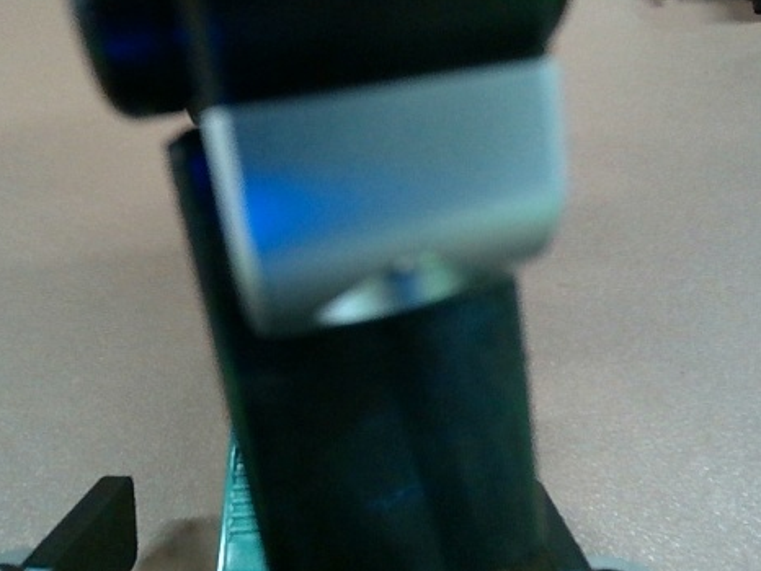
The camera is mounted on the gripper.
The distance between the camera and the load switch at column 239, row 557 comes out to 12 cm.
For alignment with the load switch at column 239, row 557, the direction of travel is left.
